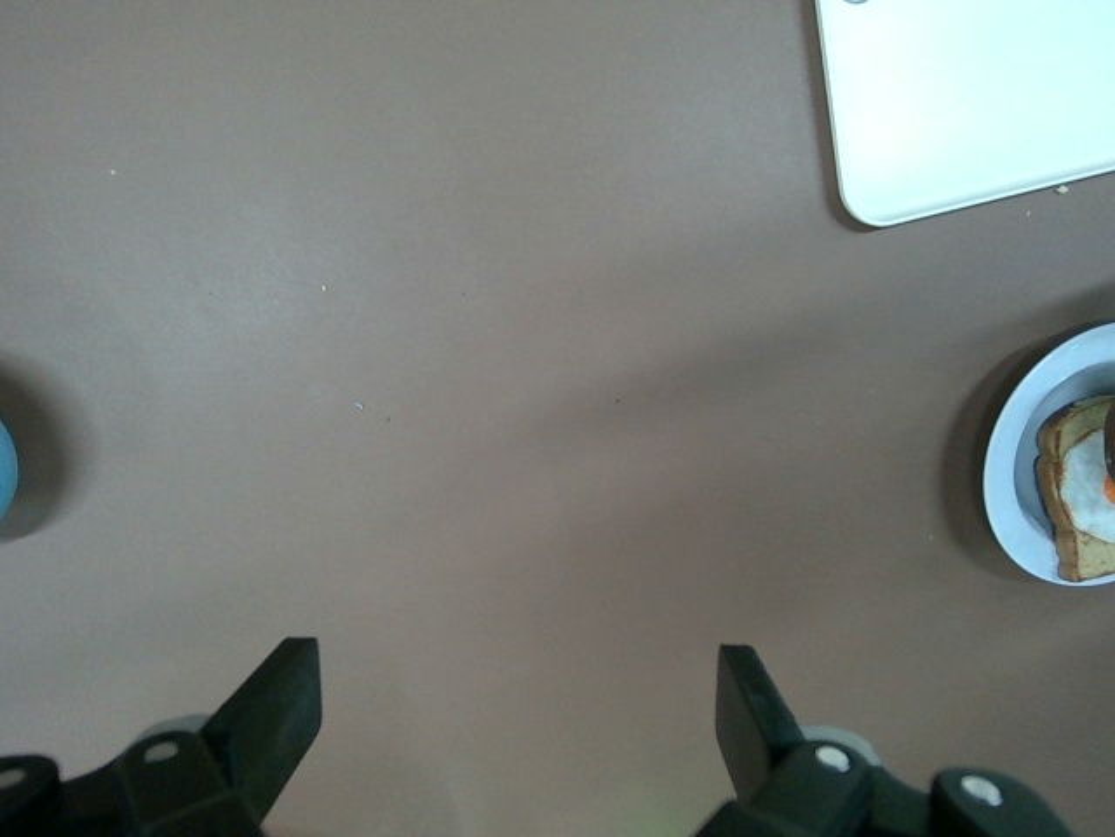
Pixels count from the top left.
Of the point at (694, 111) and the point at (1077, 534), the point at (694, 111) is lower.
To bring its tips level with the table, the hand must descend 35.0 cm.
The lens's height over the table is 49.8 cm.
